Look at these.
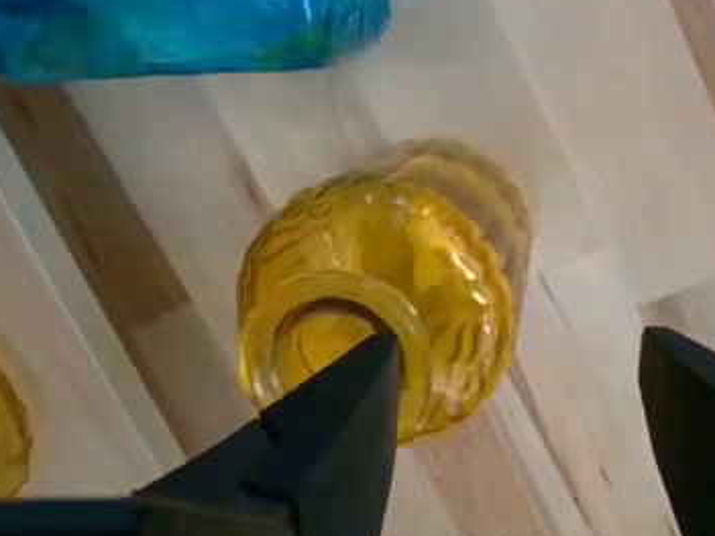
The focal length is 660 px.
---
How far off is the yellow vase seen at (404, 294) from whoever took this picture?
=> approximately 12.5 centimetres
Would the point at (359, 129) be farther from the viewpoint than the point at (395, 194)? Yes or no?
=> yes
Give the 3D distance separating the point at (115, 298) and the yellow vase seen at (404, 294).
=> approximately 15.5 centimetres
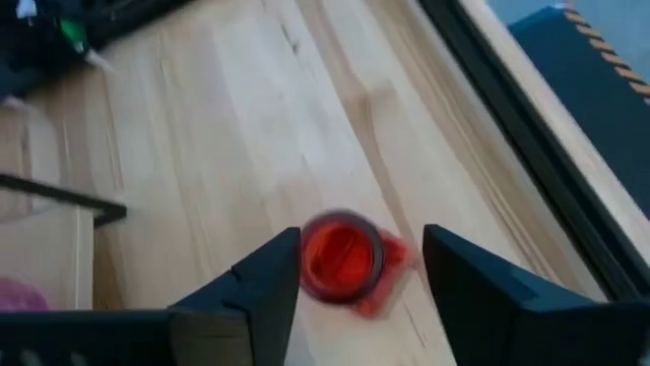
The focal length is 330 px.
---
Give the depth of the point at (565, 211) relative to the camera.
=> approximately 20.8 centimetres
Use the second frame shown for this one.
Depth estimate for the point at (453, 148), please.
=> approximately 24.0 centimetres
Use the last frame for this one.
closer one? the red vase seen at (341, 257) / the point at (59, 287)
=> the red vase seen at (341, 257)
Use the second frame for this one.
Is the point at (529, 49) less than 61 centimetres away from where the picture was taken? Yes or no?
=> no
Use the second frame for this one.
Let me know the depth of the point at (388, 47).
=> approximately 27.6 centimetres
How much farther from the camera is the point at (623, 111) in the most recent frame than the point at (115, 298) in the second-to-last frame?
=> 74.5 centimetres
